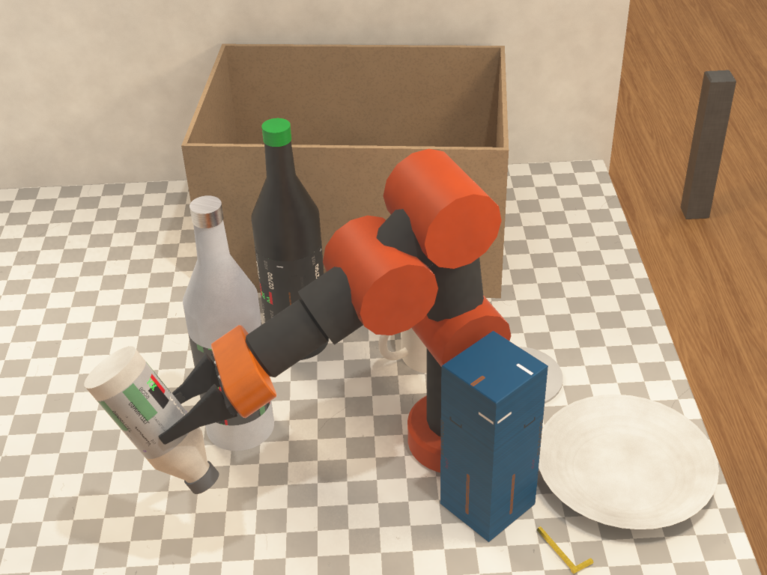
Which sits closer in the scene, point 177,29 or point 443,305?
point 443,305

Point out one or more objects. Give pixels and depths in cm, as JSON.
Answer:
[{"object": "plate", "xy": [628, 462], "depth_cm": 115.7}, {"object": "box", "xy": [490, 433], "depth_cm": 99.0}]

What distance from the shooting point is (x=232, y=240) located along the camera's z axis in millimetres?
1351

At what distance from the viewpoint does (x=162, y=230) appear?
151.5 centimetres

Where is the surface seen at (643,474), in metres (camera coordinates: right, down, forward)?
(0.274, 0.197, 1.144)

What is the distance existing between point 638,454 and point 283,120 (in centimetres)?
52.0

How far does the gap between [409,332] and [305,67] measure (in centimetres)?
43.8

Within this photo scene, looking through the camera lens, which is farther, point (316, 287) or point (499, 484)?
point (499, 484)

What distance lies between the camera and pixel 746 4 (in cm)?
352.7

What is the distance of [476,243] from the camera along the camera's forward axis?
38.27 inches

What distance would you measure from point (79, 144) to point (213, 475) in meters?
0.73

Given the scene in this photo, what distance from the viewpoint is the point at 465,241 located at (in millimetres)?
964

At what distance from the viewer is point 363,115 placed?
151.8 cm

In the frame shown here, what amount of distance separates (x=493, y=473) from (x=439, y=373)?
12.4 centimetres

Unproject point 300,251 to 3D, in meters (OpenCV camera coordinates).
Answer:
(-0.092, -0.040, 1.202)

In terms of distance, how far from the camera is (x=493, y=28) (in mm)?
1483

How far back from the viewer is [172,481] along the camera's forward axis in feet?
3.80

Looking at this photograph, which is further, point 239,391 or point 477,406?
point 477,406
